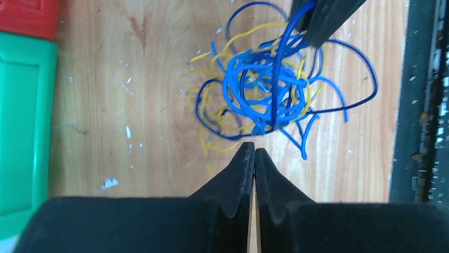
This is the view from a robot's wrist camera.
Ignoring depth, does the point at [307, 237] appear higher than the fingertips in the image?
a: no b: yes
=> a
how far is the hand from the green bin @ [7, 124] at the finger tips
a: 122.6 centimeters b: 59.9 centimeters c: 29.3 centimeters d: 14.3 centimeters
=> d
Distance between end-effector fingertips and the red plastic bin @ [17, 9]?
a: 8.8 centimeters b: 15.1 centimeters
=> b
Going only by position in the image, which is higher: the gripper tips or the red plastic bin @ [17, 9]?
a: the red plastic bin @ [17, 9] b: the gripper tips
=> a
